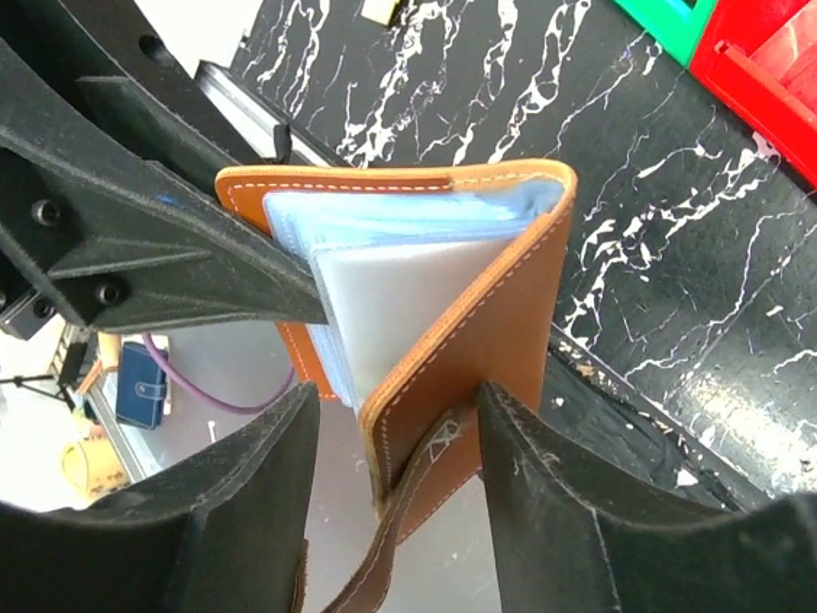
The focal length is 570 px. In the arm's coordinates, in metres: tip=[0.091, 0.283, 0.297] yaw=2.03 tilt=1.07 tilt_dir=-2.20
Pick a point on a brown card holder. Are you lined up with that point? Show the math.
Brown card holder: at (417, 419)
Where the gripper would land if lowered straight down: (685, 358)
Offset right in the image: about 0.015 m, after correcting for the viewing angle (in raw pixels, the point is left of the landing spot)
Offset up in the image: about -0.003 m
Image right, in the arm's axes = (cos(yaw), sin(yaw)) = (cos(2.03), sin(2.03)) = (-0.443, 0.896)
Image up, in the arm's axes = (-sin(yaw), cos(yaw)) = (-0.896, -0.443)
Move = offset right * image right + offset up * image up = 0.015 * (-0.443, 0.896) + (-0.003) * (-0.896, -0.443) = (-0.004, 0.015) m
New position = tip + move = (0.091, 0.283) + (-0.004, 0.015) = (0.087, 0.298) m
Length of the move = sqrt((-0.004)^2 + 0.015^2) = 0.016 m
Lined up (within 0.02 m)? 0.016 < 0.02, so yes
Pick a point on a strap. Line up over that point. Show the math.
Strap: at (442, 434)
Where the gripper would land if lowered straight down: (685, 358)
Offset right in the image: about 0.013 m, after correcting for the viewing angle (in raw pixels, the point is left of the landing spot)
Offset up in the image: about -0.008 m
Image right, in the arm's axes = (cos(yaw), sin(yaw)) = (cos(2.03), sin(2.03)) = (-0.443, 0.896)
Image up, in the arm's axes = (-sin(yaw), cos(yaw)) = (-0.896, -0.443)
Move = offset right * image right + offset up * image up = 0.013 * (-0.443, 0.896) + (-0.008) * (-0.896, -0.443) = (0.001, 0.015) m
New position = tip + move = (0.091, 0.283) + (0.001, 0.015) = (0.092, 0.298) m
Length of the move = sqrt(0.001^2 + 0.015^2) = 0.015 m
Lined up already (within 0.02 m)? 0.015 < 0.02, so yes
